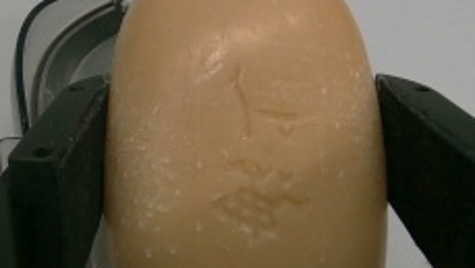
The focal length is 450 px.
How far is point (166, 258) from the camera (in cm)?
7.4
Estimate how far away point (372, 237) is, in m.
0.08
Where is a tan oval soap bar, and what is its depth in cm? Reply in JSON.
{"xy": [247, 200], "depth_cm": 7.5}
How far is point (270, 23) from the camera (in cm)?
8.7
